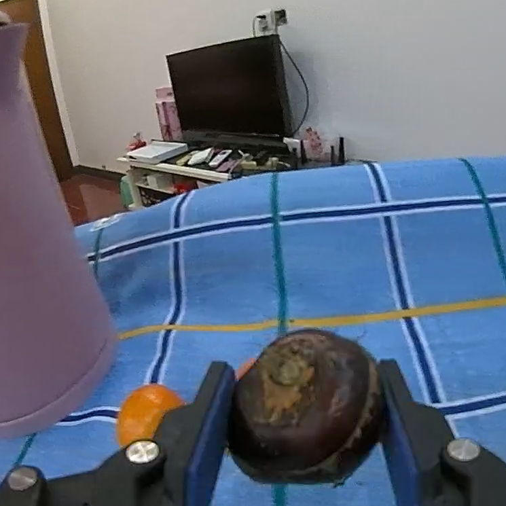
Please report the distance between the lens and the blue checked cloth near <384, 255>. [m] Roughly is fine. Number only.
0.28
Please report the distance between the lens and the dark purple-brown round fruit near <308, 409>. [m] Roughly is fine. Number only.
0.10
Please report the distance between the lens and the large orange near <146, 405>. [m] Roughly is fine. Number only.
0.18
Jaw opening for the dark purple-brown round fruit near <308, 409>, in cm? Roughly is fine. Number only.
4
